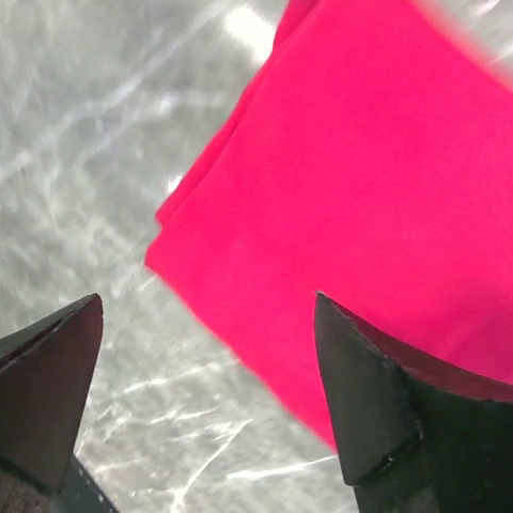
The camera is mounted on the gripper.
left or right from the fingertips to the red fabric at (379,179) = Right
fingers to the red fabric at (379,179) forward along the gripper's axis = 0.098 metres
